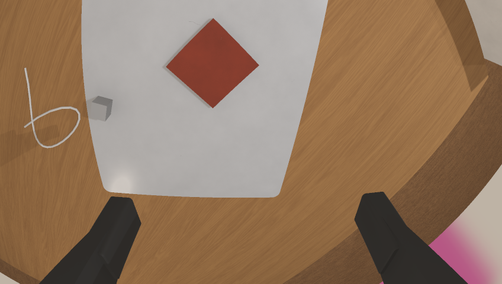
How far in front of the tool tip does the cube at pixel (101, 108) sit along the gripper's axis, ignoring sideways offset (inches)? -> 8.3 inches
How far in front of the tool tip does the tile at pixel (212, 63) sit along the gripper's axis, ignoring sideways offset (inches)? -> 9.8 inches
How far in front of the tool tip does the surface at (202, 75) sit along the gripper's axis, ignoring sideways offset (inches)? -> 9.8 inches
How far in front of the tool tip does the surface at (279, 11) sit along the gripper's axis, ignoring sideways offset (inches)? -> 10.3 inches
